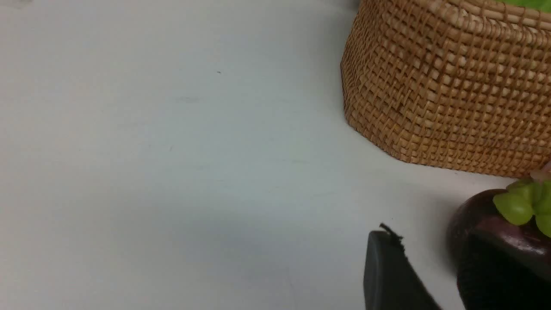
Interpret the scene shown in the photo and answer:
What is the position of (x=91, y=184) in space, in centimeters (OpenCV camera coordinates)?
(-11.6, 1.6, 24.1)

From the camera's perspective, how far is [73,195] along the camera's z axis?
0.768 feet

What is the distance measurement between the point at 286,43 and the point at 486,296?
0.357m

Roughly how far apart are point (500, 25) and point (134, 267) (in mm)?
259

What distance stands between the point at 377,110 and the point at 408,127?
29mm

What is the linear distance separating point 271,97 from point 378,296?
279 mm

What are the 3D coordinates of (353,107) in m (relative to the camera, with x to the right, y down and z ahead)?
(0.062, -0.043, 0.324)

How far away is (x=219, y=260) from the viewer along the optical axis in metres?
0.221

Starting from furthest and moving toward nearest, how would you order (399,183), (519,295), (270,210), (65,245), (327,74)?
(327,74) → (399,183) → (270,210) → (65,245) → (519,295)

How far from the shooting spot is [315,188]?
0.274 m

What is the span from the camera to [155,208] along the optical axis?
23.8 cm

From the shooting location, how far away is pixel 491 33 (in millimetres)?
242

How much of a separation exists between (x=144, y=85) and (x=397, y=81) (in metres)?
0.202

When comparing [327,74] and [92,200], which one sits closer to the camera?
[92,200]

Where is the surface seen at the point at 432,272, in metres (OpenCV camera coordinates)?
(0.095, 0.070, 0.242)

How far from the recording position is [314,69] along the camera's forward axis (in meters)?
0.391

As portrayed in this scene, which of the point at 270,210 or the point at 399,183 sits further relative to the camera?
the point at 399,183

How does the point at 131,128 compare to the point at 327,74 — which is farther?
the point at 327,74

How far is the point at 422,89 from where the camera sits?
0.904 ft

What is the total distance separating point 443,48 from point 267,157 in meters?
0.139

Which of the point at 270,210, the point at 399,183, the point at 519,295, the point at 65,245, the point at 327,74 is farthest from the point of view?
the point at 327,74

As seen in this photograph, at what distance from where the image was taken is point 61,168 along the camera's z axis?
24.6cm

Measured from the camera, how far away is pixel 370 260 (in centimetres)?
10.4
